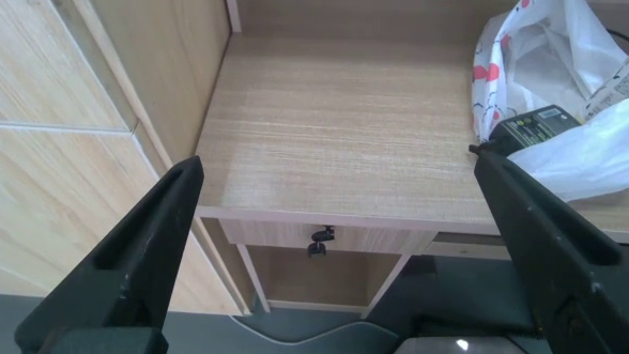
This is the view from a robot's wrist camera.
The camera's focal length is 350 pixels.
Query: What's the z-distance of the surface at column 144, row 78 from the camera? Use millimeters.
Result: 304mm
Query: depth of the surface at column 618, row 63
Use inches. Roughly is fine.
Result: 19in
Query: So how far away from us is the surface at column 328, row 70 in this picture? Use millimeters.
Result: 523mm
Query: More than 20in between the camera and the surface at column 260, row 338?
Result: Yes
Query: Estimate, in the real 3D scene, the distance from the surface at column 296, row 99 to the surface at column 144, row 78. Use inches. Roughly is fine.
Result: 9in
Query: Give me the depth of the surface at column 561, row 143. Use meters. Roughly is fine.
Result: 0.37m
